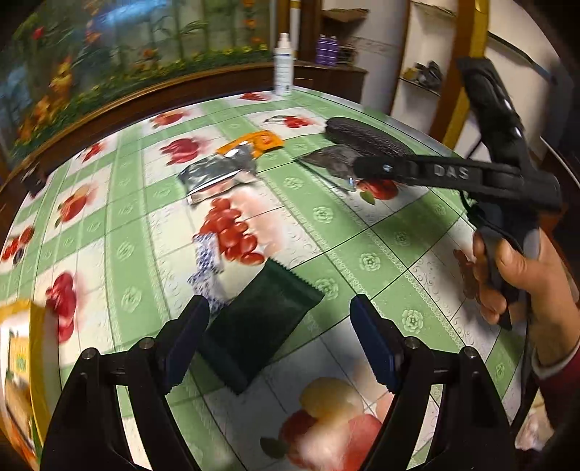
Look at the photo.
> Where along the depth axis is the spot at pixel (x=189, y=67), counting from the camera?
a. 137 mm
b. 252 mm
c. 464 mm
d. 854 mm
d
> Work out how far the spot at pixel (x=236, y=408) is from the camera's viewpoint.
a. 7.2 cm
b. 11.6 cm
b
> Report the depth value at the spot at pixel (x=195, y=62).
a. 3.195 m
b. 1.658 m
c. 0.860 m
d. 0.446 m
c
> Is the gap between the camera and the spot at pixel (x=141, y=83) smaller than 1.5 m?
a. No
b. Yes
b
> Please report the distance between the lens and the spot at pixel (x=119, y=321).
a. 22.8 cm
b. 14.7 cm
b
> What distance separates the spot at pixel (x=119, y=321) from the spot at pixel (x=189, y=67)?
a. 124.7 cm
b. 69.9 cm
a
